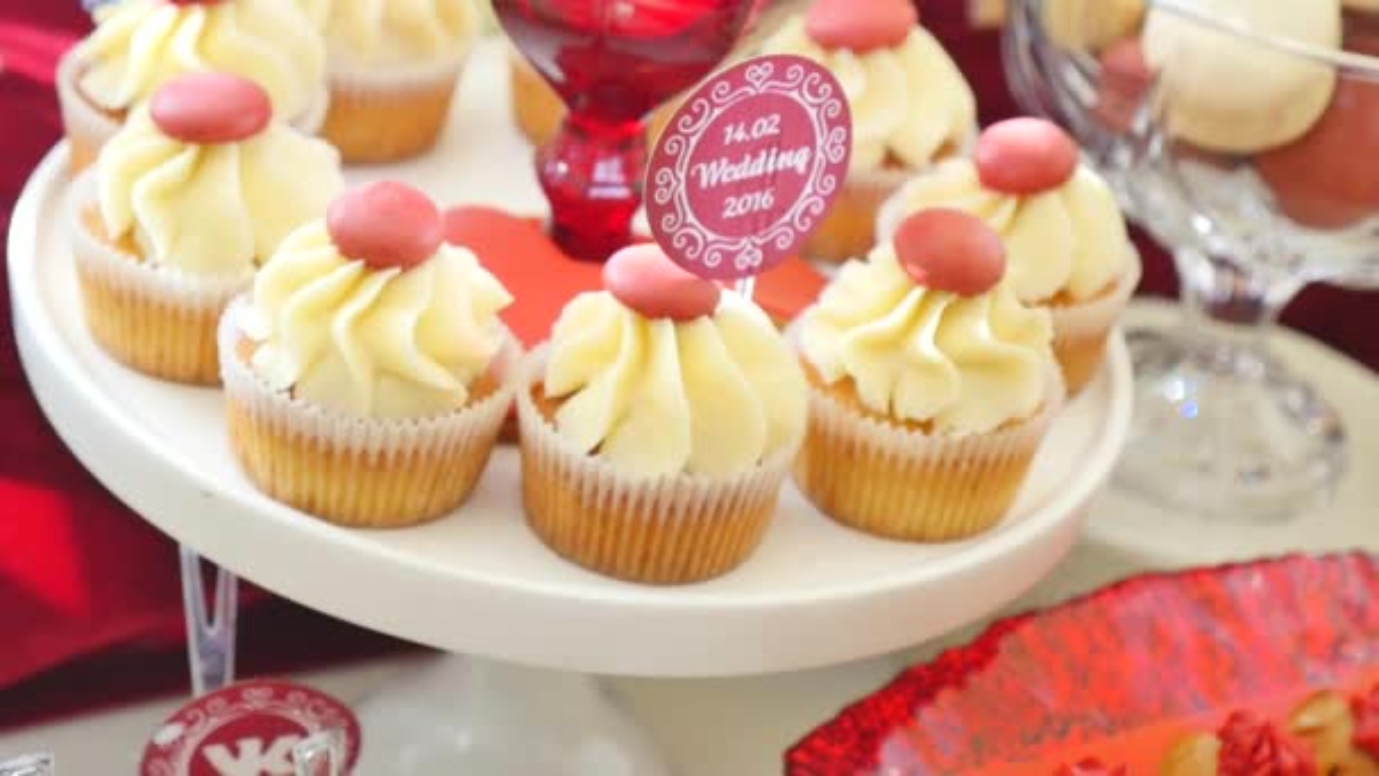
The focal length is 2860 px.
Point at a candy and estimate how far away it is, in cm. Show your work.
Pixel: (209, 107)
Edge pixels: (150, 107), (271, 110)
Span in pixels = √((271 - 150)² + (110 - 107)²) = 121 px
Actual span ≈ 2.9 cm
Distance = focal length · actual span / span in pixels = 2860 · 2.9 / 121 = 68.5 cm
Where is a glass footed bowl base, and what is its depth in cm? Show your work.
Pixel: (1225, 432)
Edge pixels: (1135, 386), (1334, 484)
Span in pixels = √((1334 - 1135)² + (484 - 386)²) = 222 px
Actual span ≈ 6.8 cm
Distance = focal length · actual span / span in pixels = 2860 · 6.8 / 222 = 87.6 cm
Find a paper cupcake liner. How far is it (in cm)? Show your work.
Pixel: (359, 445)
Edge pixels: (230, 427), (486, 464)
Span in pixels = √((486 - 230)² + (464 - 427)²) = 259 px
Actual span ≈ 5.9 cm
Distance = focal length · actual span / span in pixels = 2860 · 5.9 / 259 = 65.2 cm
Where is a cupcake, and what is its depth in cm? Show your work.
Pixel: (370, 366)
Edge pixels: (348, 525), (393, 184)
Span in pixels = √((393 - 348)² + (525 - 184)²) = 344 px
Actual span ≈ 7.8 cm
Distance = focal length · actual span / span in pixels = 2860 · 7.8 / 344 = 64.8 cm
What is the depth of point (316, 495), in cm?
65.5
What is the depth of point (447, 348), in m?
0.65
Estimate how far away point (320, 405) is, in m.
0.65
